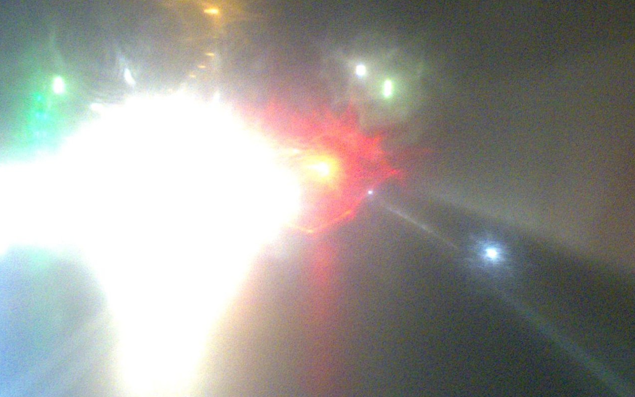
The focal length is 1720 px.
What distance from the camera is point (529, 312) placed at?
15.7 metres

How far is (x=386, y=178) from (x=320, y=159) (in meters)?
1.17

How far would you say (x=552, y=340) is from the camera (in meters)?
13.7

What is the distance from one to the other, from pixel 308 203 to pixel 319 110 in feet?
5.12

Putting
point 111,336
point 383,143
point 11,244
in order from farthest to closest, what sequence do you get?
point 383,143 > point 111,336 > point 11,244

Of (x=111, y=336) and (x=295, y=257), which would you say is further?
(x=295, y=257)

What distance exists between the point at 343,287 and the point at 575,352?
16.4 metres

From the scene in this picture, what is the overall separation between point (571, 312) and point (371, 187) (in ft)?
47.5

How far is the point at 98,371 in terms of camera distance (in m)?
12.2

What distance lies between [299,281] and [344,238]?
1041mm

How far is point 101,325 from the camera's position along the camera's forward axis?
46.3ft

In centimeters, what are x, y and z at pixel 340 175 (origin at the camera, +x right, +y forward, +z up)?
(39, 2881, 38)

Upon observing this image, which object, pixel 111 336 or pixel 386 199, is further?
pixel 386 199

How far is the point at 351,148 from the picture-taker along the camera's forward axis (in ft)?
94.7

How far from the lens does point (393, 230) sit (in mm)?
28803

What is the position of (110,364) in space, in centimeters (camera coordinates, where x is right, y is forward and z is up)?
(-145, 1214, -116)

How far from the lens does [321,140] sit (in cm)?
2888

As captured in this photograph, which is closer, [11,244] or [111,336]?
[11,244]

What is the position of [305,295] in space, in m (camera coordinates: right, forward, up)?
(-0.19, 28.76, -1.61)

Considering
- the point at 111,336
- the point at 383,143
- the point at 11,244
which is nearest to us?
the point at 11,244

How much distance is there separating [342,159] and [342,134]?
0.42m

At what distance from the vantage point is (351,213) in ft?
95.0

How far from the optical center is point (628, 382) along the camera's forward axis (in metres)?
11.2
